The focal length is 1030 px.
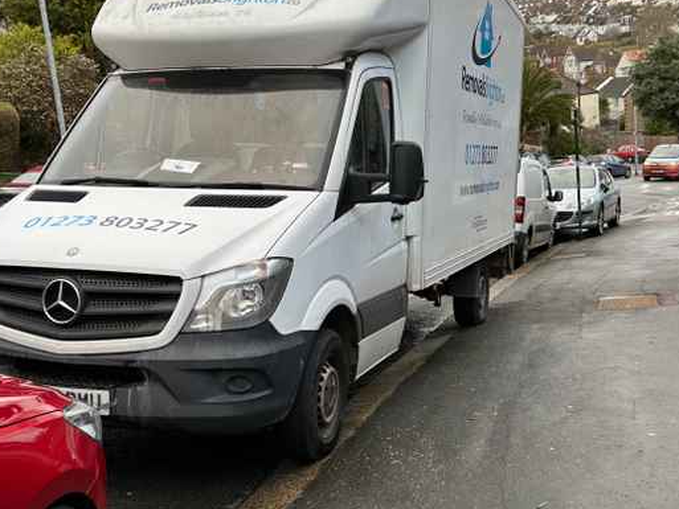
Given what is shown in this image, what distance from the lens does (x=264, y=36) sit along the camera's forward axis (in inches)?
239

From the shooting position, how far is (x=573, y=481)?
5.06m

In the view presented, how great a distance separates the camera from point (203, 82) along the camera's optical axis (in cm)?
628

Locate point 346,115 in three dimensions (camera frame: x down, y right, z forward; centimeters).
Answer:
(-80, 4, 593)

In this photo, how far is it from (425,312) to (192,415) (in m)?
6.56

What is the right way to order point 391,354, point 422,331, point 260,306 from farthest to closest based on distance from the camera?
point 422,331
point 391,354
point 260,306

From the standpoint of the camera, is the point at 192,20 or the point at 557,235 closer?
the point at 192,20

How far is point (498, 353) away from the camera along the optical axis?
8.47 meters

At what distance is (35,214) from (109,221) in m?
0.51

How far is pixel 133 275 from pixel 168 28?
205cm

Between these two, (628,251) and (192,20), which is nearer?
(192,20)

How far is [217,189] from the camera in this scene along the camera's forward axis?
5.66 metres

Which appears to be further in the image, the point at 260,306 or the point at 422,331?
the point at 422,331

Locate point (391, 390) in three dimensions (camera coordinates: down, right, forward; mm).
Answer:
(958, 360, 7222)

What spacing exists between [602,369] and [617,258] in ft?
32.6

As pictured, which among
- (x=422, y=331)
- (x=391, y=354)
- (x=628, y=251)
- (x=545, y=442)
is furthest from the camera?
(x=628, y=251)

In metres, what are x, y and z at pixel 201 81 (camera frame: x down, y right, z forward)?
(-1.06, -0.85, 6.30)

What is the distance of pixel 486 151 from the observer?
356 inches

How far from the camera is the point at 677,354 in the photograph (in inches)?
314

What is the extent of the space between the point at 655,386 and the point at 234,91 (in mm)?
3407

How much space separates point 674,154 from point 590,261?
1589 inches

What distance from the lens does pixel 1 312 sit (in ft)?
16.7

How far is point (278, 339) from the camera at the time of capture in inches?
194
